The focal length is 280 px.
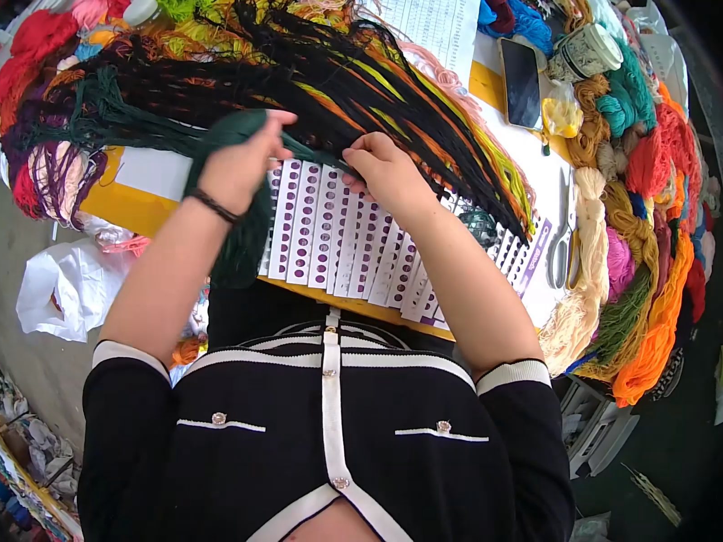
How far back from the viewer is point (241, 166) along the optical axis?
0.251 m

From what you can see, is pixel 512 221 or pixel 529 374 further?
pixel 512 221

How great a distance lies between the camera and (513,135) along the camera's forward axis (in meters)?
0.381

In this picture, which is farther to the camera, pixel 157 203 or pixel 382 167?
pixel 157 203

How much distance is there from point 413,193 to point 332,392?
0.205 meters

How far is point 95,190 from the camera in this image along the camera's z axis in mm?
296

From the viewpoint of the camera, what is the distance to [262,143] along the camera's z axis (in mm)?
263

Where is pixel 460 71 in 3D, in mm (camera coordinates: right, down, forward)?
(169, -316, 346)

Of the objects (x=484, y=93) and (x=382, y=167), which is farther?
(x=484, y=93)

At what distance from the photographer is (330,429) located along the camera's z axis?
200mm

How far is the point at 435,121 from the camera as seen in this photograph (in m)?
0.330

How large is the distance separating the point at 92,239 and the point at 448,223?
107.5cm

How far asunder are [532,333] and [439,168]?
240 millimetres

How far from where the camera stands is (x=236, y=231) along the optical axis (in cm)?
31.8

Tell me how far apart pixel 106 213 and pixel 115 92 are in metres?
0.211

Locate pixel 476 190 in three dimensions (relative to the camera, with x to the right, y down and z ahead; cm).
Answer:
(16.4, -11.3, 36.3)

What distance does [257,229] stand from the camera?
322mm

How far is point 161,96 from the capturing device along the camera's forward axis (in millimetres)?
290

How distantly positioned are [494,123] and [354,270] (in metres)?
0.333

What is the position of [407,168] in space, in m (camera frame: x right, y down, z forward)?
(0.051, -0.109, 0.284)

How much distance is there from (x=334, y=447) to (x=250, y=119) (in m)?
0.321
